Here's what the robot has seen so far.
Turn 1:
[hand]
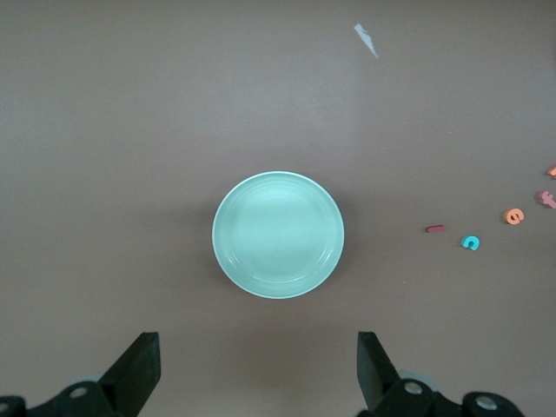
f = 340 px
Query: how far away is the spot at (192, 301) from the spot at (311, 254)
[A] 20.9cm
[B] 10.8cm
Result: [A] 20.9cm
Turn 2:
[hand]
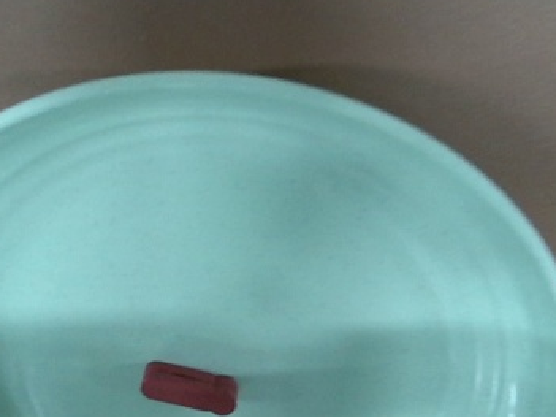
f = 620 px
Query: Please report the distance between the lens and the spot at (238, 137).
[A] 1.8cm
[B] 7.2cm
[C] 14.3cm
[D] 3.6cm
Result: [C] 14.3cm
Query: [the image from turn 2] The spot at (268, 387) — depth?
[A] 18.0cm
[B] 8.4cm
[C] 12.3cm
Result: [A] 18.0cm
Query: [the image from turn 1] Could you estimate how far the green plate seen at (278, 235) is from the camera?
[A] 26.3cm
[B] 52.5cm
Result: [B] 52.5cm
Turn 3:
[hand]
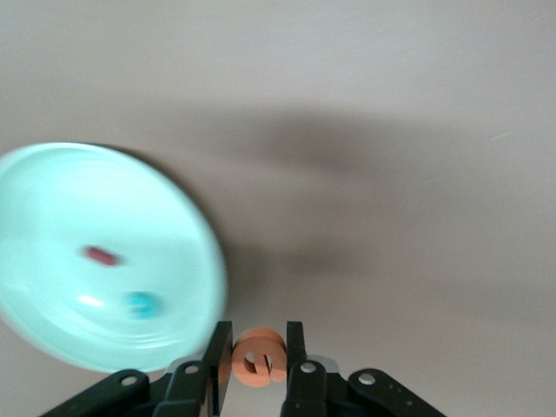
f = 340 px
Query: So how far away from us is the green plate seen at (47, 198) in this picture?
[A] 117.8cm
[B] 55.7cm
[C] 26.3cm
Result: [C] 26.3cm
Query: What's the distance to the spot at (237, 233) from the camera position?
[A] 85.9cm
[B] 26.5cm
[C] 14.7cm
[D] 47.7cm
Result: [B] 26.5cm
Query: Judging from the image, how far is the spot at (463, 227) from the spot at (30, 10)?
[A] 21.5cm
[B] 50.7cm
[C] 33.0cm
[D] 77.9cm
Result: [C] 33.0cm
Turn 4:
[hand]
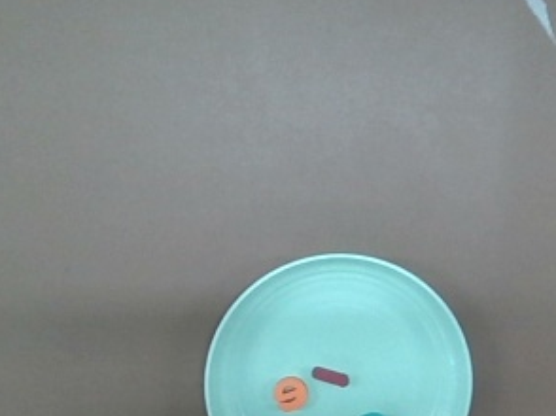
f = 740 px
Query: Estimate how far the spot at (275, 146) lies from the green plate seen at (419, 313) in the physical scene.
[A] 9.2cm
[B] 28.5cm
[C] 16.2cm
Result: [C] 16.2cm
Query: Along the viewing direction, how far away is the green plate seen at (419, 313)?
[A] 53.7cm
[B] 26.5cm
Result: [A] 53.7cm
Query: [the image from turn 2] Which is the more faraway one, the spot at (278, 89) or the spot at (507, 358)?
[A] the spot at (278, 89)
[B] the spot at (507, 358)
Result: [B] the spot at (507, 358)
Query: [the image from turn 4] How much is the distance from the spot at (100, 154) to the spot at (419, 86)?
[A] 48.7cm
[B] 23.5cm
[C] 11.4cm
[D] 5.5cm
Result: [B] 23.5cm
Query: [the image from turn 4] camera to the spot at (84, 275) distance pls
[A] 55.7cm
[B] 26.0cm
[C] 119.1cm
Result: [A] 55.7cm
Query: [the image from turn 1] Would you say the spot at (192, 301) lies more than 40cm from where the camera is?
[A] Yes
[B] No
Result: [A] Yes
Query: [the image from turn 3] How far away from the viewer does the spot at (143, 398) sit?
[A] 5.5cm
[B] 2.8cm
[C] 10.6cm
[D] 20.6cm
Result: [C] 10.6cm
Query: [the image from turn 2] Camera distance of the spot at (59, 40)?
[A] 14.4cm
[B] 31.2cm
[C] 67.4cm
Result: [A] 14.4cm
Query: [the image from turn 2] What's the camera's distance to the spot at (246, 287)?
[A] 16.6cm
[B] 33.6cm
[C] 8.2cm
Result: [A] 16.6cm
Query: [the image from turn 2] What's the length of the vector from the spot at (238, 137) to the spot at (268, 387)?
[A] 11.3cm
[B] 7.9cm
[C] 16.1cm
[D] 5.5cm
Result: [B] 7.9cm
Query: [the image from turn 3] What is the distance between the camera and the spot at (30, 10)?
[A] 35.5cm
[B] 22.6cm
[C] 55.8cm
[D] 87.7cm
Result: [B] 22.6cm
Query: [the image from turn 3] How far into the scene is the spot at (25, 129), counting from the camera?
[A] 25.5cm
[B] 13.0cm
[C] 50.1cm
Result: [A] 25.5cm
